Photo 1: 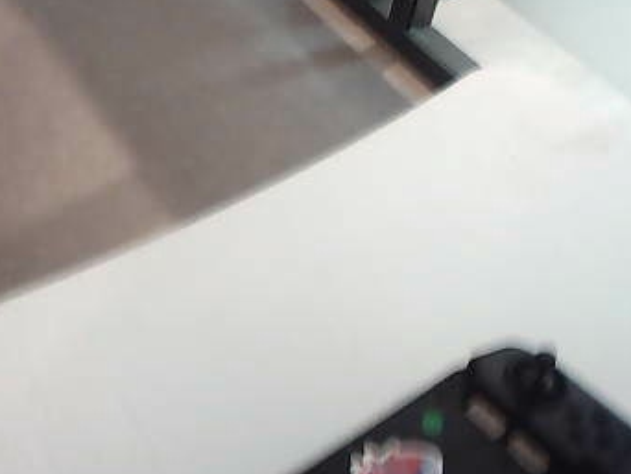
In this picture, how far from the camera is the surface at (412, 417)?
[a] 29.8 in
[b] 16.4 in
b
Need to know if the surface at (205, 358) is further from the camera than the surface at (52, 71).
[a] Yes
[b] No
b
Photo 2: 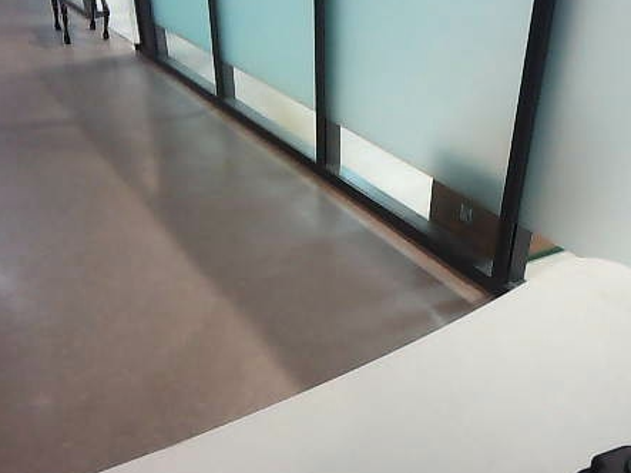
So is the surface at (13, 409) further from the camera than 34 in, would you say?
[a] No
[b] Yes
b
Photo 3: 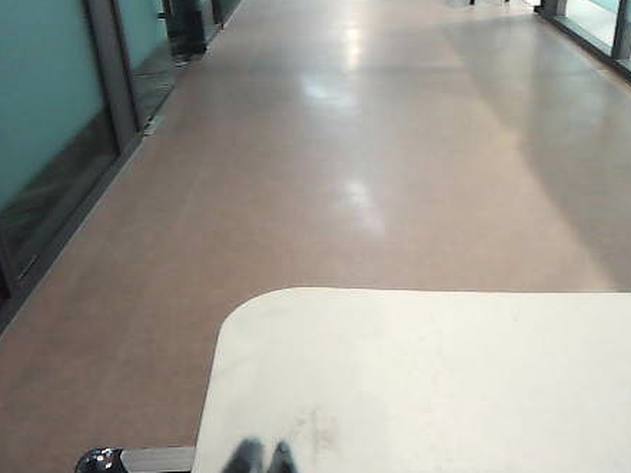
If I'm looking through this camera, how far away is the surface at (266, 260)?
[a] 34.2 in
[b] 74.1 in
b
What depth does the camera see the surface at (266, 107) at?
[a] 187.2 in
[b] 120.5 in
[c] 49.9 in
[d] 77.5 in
b
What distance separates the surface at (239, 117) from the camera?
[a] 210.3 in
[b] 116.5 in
b
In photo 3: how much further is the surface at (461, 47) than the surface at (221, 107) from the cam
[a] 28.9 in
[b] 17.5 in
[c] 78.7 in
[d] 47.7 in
a
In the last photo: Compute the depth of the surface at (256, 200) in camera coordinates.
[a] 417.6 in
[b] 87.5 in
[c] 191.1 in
b
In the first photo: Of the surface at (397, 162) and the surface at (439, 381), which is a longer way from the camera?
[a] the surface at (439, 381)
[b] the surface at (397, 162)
b
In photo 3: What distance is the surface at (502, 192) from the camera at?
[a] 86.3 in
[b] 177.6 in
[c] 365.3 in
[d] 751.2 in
a
